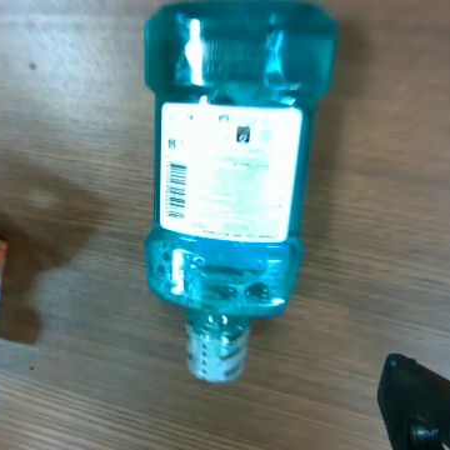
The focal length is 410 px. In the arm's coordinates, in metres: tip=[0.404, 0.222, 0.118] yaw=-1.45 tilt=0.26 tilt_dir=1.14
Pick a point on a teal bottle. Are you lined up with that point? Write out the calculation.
Teal bottle: pixel (240, 55)
Spot straight below the gripper: (228, 251)
Gap right in the picture ≈ 0.001 m
Gap up in the picture ≈ 0.076 m
Picture right, in the arm's axes = (cos(yaw), sin(yaw)) = (cos(-1.45), sin(-1.45)) = (0.121, -0.993)
Picture up, in the arm's axes = (-sin(yaw), cos(yaw)) = (0.993, 0.121)
Move = gap right * picture right + gap up * picture up = 0.001 * (0.121, -0.993) + 0.076 * (0.993, 0.121) = (0.076, 0.008) m
New position = tip + move = (0.404, 0.222) + (0.076, 0.008) = (0.480, 0.230) m
Length of the move = sqrt(0.076^2 + 0.008^2) = 0.076 m
Lined up (within 0.02 m)? 0.076 >= 0.02, so no
